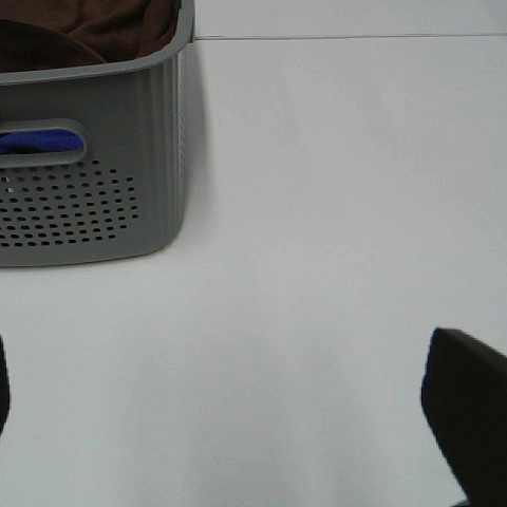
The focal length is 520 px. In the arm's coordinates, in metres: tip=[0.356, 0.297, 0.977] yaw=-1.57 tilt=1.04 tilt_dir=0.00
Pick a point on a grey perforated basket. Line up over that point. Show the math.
Grey perforated basket: pixel (93, 202)
Spot straight below the gripper: below the image
Error right in the image: about -0.088 m
Error up in the image: about 0.207 m
Image right, in the arm's axes = (cos(yaw), sin(yaw)) = (cos(-1.57), sin(-1.57)) = (0.001, -1.000)
Image up, in the arm's axes = (-sin(yaw), cos(yaw)) = (1.000, 0.001)
Move = error right * image right + error up * image up = -0.088 * (0.001, -1.000) + 0.207 * (1.000, 0.001) = (0.207, 0.088) m
New position = tip + move = (0.356, 0.297) + (0.207, 0.088) = (0.563, 0.385) m
Distance to move = sqrt(0.207^2 + 0.088^2) = 0.225 m
Lined up already (within 0.02 m)? 0.225 >= 0.02, so no
